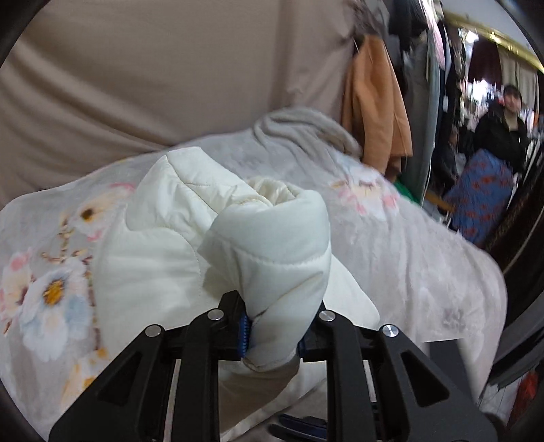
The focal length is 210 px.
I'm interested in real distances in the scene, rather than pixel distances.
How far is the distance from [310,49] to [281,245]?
0.740 meters

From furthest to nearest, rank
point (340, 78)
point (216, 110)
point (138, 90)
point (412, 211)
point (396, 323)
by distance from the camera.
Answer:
1. point (340, 78)
2. point (216, 110)
3. point (412, 211)
4. point (138, 90)
5. point (396, 323)

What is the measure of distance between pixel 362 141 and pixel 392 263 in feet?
1.887

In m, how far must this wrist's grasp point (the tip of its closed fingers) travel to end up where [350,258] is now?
0.223

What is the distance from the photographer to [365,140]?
0.669m

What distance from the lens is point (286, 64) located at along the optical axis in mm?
517

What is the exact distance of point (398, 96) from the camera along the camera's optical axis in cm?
57.2

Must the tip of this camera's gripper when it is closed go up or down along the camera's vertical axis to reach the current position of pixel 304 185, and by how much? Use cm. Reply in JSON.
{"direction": "up", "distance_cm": 11.8}

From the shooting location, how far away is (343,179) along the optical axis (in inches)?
20.82

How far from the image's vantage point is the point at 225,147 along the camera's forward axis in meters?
0.550

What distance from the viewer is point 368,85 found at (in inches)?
23.25

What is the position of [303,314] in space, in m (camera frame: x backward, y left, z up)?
(-0.071, -0.012, -0.034)

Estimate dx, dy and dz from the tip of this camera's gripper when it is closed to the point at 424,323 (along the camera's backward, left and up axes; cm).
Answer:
(-8.7, -22.5, -11.5)

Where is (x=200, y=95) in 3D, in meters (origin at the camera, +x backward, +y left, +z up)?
(-0.461, 0.189, 0.336)

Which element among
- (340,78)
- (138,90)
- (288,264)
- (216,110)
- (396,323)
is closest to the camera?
(288,264)

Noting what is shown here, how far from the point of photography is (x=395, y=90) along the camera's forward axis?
56.5cm

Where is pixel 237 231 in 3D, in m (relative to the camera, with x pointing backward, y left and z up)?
(-0.079, 0.013, -0.004)

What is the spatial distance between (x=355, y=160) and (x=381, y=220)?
0.301 meters

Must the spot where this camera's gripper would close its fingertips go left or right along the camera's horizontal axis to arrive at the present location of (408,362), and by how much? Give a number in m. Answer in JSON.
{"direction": "right", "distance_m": 0.047}

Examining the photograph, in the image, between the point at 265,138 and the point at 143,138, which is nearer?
the point at 143,138

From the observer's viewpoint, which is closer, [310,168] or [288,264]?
[288,264]

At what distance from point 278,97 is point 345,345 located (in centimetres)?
70.2

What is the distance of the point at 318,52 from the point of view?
0.532 m

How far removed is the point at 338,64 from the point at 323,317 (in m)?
0.845

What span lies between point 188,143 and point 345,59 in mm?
666

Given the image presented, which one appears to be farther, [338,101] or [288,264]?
[338,101]

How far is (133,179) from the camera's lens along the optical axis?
1.245 ft
